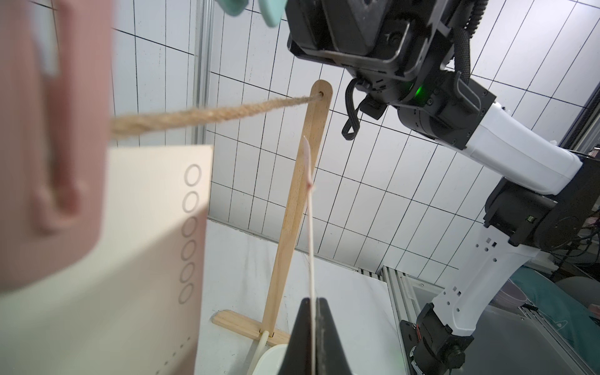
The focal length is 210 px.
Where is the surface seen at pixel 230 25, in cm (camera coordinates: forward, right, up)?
(55.7, -21.0, 40.4)

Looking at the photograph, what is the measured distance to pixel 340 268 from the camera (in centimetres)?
66.3

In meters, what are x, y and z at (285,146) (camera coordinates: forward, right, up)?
(0.648, -0.075, 0.120)

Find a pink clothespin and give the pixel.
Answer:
(42, 130)

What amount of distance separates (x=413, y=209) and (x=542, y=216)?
350 mm

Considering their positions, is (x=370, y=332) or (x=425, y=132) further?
(x=370, y=332)

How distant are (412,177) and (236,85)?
1.851 feet

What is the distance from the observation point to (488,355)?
0.53m

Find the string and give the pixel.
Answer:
[211,113]

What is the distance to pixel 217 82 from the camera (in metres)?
0.61

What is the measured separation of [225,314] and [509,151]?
536 millimetres

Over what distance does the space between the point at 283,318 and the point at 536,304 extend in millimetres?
1023

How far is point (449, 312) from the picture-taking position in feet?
1.30

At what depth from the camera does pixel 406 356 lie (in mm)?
468

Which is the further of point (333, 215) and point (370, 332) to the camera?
point (333, 215)

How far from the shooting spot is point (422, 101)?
206mm

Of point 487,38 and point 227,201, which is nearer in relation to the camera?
point 487,38

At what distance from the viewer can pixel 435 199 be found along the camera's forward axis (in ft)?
2.04

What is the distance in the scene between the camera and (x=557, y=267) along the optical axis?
96.5 cm
